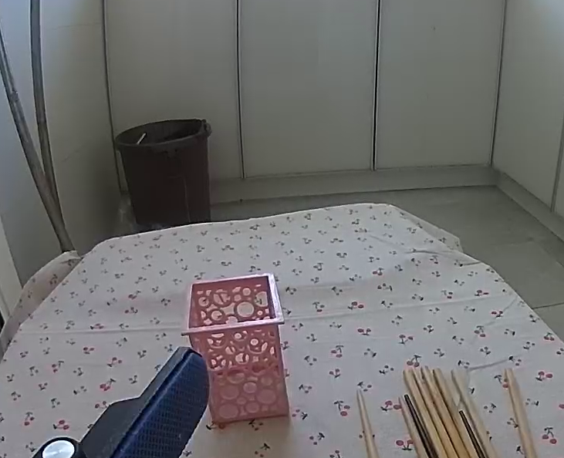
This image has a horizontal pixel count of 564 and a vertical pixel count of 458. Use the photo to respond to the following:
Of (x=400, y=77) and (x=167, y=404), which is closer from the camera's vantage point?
(x=167, y=404)

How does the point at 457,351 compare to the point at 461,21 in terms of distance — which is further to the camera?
the point at 461,21

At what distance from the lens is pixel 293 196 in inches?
58.76

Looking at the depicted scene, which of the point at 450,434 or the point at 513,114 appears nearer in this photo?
the point at 450,434

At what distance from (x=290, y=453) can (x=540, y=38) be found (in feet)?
3.96

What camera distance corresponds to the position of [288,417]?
388 mm

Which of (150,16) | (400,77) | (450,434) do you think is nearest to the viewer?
(450,434)

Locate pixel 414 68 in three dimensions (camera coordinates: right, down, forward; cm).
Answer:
(38.0, -48.2, 132.3)

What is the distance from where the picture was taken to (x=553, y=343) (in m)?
0.42

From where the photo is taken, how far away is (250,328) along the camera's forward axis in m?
0.34

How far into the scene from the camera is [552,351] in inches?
16.30

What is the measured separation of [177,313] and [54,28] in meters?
0.78

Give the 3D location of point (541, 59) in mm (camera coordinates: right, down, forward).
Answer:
(676, -465, 1084)

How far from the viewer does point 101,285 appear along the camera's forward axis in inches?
23.91

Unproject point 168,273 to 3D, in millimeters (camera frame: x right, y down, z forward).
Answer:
(-151, 57, 614)

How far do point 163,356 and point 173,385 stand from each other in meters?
0.39

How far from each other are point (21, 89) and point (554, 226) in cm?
135.3

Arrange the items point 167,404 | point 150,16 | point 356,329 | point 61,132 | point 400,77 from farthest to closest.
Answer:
point 400,77 → point 150,16 → point 61,132 → point 356,329 → point 167,404

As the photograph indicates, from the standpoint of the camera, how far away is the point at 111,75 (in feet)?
4.26

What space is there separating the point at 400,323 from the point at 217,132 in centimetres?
102.7

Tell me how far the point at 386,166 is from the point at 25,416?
4.194 ft

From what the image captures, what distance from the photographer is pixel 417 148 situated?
56.66 inches

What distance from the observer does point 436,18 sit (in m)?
1.26
